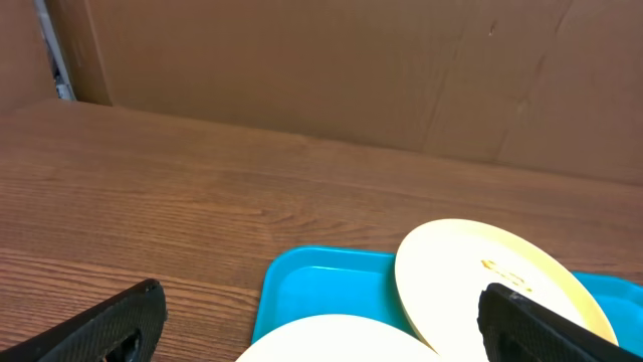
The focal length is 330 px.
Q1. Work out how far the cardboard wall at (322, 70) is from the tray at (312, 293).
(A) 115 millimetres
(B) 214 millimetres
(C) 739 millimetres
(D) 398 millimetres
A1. D

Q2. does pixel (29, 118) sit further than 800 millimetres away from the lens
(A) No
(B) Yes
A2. A

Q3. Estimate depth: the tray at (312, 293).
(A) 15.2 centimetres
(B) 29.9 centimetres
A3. B

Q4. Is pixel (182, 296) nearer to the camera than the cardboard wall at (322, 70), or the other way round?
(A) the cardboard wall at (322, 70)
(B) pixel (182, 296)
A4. B

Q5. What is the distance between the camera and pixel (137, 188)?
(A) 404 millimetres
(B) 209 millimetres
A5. A

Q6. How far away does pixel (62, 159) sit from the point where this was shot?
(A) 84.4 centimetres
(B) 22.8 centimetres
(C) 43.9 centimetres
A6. C

